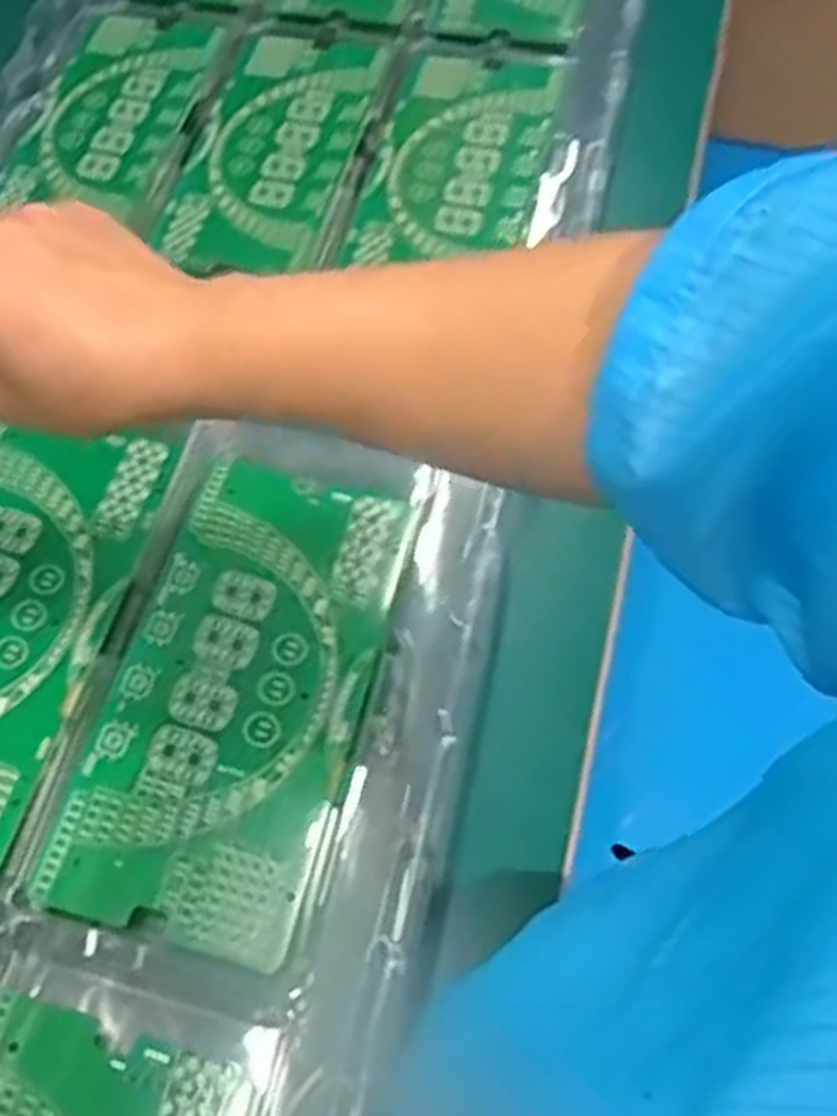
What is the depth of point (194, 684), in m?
0.504
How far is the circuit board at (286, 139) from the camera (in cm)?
75.3
